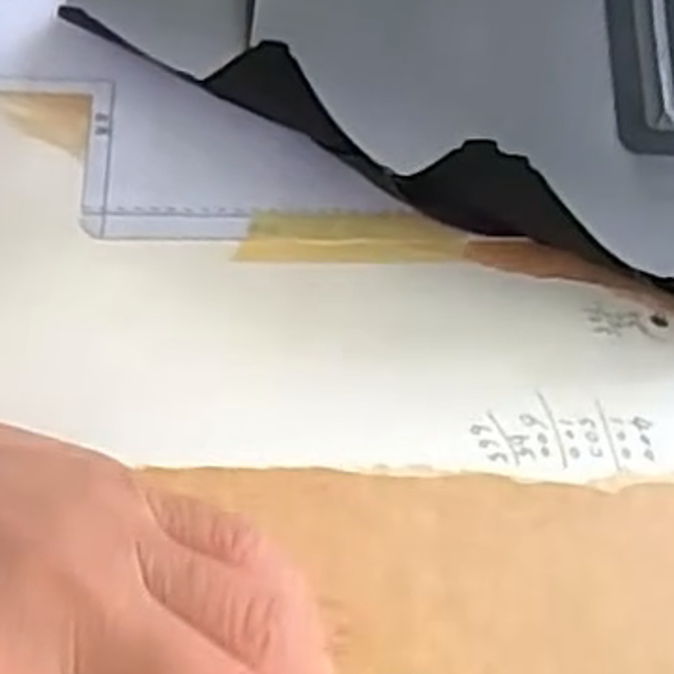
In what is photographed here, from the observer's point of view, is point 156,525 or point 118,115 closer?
point 156,525

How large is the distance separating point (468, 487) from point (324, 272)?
0.078 meters

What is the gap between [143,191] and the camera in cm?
34.4

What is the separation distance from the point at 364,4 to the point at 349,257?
95mm

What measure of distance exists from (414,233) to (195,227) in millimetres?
66

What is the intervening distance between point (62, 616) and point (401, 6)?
0.238 metres

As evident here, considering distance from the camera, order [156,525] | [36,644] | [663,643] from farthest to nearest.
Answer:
[663,643], [156,525], [36,644]

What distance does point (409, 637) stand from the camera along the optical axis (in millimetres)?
285

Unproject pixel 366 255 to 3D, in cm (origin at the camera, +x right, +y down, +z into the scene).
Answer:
(0.9, -2.5, 34.1)

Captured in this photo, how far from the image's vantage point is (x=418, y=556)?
0.294m

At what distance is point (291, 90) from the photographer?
326 millimetres

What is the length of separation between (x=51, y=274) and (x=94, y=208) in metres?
0.024

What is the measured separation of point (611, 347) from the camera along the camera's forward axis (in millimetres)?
330

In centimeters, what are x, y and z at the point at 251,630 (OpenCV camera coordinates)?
(-1.7, 5.7, 23.0)

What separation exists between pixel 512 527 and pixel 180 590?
0.338ft

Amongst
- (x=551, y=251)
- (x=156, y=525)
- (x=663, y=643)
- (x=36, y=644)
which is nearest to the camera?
(x=36, y=644)

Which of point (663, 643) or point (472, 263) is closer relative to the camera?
point (663, 643)

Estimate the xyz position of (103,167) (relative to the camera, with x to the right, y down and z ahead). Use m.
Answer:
(-0.071, -0.052, 0.350)

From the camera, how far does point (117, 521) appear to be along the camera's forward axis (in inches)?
9.45

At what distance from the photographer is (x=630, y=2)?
37.8 centimetres

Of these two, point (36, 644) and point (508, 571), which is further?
point (508, 571)

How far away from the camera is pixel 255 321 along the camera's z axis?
0.335 meters

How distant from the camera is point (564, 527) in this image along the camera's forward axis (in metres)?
0.302
